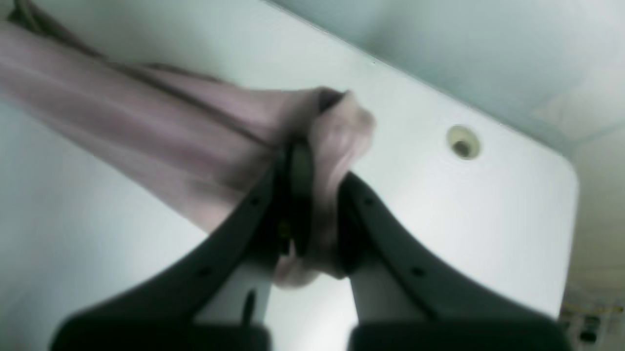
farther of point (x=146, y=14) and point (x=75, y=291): point (x=146, y=14)
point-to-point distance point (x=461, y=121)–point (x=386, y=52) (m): 0.173
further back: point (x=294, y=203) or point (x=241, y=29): point (x=241, y=29)
